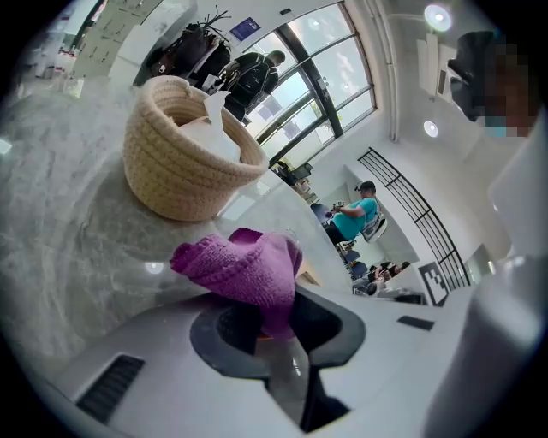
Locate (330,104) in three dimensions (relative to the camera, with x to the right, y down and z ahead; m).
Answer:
(1.618, -3.225, 2.759)

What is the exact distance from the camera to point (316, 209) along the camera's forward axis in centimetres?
227.4

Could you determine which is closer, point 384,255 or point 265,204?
point 265,204

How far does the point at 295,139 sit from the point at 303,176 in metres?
1.211

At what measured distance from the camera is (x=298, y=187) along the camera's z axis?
12.941 feet

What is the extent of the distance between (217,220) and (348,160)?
5750 mm

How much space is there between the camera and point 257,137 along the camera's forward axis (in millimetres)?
3103

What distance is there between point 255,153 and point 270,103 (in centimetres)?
352.1

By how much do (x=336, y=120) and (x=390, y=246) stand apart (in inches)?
205.36

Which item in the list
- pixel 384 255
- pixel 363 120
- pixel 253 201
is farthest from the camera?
pixel 384 255

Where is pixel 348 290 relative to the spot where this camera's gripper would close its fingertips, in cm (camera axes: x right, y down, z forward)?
(33.6, 27.4, 38.8)

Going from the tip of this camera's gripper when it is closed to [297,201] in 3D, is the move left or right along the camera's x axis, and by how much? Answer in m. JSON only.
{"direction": "right", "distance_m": 0.119}

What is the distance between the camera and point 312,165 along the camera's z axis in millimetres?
4158

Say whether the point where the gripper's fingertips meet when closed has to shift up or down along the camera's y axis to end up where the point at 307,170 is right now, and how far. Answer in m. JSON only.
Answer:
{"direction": "up", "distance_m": 1.415}

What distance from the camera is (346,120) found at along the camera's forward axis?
3411 mm

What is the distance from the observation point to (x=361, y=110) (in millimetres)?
3192

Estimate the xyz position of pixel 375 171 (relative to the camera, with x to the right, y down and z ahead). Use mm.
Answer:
(3822, -1782, 3956)

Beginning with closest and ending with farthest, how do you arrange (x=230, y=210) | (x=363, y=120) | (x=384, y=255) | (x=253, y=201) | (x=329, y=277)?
(x=230, y=210), (x=253, y=201), (x=329, y=277), (x=363, y=120), (x=384, y=255)

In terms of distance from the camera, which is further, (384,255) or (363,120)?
(384,255)

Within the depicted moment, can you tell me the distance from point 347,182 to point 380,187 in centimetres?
197.0

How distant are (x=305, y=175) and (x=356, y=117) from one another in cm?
314.3

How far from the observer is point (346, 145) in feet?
12.654

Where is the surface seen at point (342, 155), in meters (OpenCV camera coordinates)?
(2.556, -2.351, 4.152)

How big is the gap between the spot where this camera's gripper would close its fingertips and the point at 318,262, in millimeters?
307

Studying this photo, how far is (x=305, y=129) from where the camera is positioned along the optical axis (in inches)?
130.21

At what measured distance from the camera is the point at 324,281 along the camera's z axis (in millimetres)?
326

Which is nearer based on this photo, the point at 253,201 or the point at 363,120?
the point at 253,201
